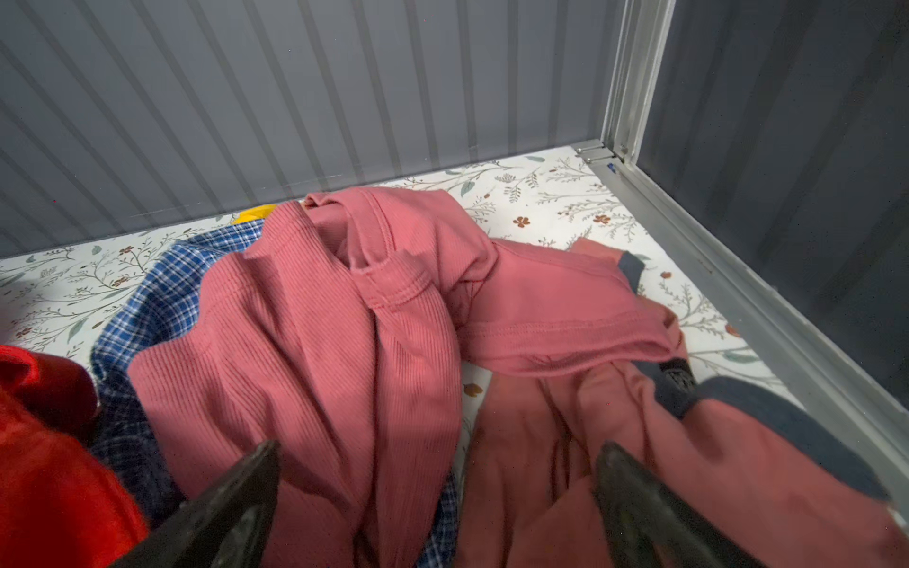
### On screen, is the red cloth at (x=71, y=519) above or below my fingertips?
Below.

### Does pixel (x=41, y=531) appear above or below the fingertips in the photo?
Below.

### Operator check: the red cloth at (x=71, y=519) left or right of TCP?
Left.

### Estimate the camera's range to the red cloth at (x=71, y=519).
8.4 centimetres.

